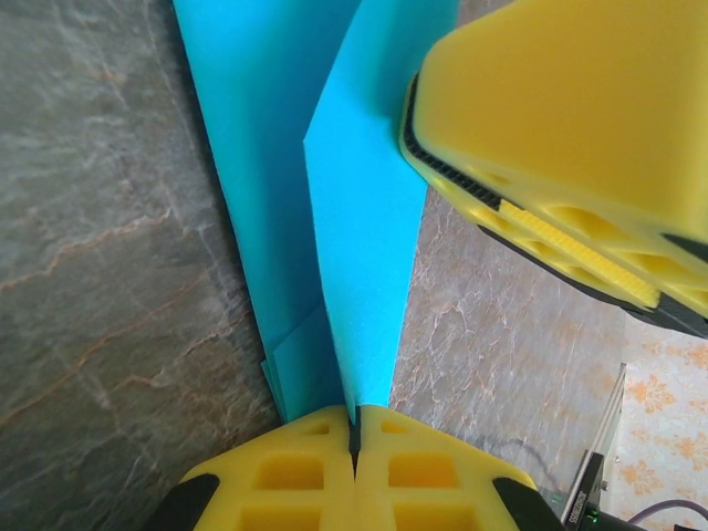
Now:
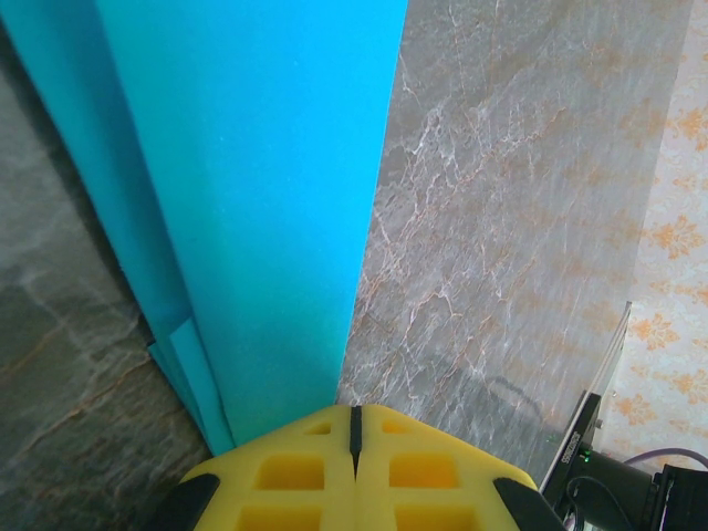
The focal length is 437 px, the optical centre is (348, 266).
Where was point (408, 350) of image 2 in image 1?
[432, 353]
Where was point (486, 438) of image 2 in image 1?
hidden
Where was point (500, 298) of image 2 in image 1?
[505, 325]
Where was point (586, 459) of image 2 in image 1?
[594, 520]
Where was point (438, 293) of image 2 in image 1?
[455, 307]
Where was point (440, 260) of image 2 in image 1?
[457, 278]
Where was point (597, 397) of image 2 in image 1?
[600, 457]
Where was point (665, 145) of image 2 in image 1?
hidden
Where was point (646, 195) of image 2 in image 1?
hidden
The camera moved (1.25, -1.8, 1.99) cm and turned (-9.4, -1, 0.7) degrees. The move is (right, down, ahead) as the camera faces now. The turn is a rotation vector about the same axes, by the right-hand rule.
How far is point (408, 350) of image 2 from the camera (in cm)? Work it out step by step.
In image 1: (432, 353)
Lens distortion: small
With the camera's turn undone = (432, 353) rotated by (9.4, 1, -0.7) degrees = (439, 279)
Disparity in y = 279 - 350 = -71 px
Pixels from centre = 279 - 266 = 13 px
Depth = (focal length × move down - pixels from centre × move ahead) / disparity = (437 × (-1.8) - 13 × 1.99) / (-71) = (-786.6 - 25.87) / (-71) = -812.47 / (-71) = 11.4 cm
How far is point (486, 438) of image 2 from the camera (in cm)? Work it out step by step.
In image 1: hidden, so can't triangulate
Estimated depth ≈ 19.1 cm
